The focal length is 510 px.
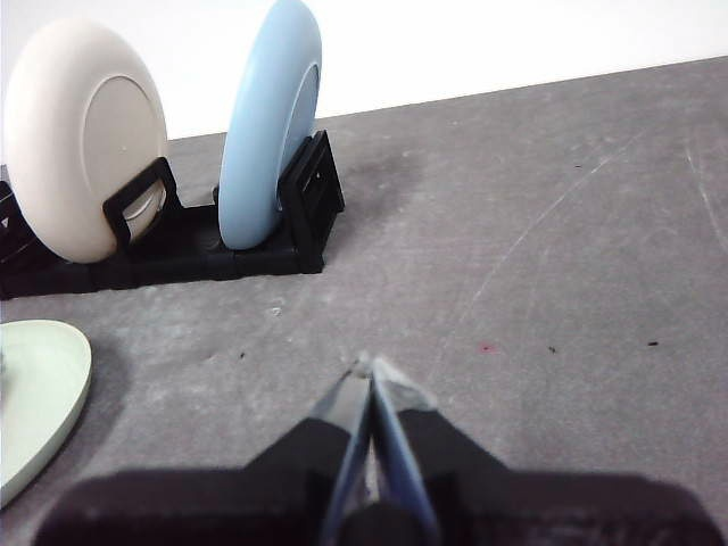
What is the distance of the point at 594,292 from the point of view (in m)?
0.33

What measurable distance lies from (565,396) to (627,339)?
56 mm

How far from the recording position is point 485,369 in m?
0.29

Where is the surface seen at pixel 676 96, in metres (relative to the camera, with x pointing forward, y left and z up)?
(0.573, -0.337, 0.195)

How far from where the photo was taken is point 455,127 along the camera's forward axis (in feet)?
2.05

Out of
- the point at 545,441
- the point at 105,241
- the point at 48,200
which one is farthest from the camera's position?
the point at 105,241

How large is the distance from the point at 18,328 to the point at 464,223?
35.0cm

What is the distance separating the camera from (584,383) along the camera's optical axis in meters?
0.27

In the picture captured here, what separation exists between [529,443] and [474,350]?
2.72 inches

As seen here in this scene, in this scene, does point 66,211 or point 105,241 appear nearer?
point 66,211

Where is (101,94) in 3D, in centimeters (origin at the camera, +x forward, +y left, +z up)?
(38.9, 20.4, 13.3)

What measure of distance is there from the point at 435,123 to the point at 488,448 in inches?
19.24

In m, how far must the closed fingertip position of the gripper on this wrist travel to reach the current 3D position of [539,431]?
0.15

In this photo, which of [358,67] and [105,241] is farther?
[358,67]

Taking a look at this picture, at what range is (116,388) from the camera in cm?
33.8

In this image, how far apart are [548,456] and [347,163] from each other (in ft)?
1.41

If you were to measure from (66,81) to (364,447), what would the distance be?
35.8 cm

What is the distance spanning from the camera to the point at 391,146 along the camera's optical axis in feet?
2.02

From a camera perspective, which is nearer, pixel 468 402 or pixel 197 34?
pixel 468 402

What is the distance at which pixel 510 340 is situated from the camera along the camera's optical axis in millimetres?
306

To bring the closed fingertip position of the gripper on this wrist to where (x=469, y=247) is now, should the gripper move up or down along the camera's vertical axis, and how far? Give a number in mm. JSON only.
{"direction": "up", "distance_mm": 45}

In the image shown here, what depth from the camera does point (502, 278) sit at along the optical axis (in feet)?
1.17

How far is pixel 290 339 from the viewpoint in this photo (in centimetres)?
34.5

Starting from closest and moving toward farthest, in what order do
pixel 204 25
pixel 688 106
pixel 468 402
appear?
1. pixel 468 402
2. pixel 688 106
3. pixel 204 25

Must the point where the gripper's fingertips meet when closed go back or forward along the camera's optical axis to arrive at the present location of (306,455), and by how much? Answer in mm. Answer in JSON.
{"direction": "back", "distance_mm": 51}

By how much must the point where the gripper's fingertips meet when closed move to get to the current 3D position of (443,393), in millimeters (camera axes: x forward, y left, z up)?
(149, -39, -41)

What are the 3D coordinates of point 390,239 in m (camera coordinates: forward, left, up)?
(0.432, -0.015, 0.027)
